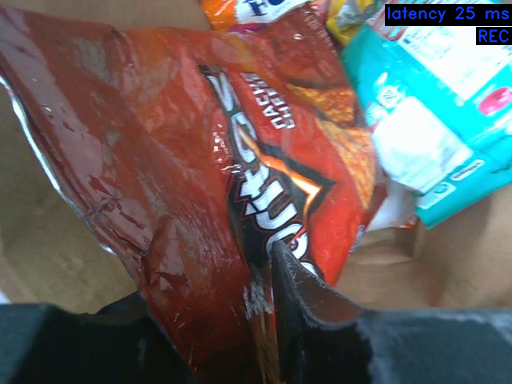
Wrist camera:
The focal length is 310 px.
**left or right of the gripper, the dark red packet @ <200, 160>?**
left

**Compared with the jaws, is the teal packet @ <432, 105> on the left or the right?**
right

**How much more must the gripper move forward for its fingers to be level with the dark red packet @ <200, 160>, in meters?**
0.009

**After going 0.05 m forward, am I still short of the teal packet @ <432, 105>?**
Yep

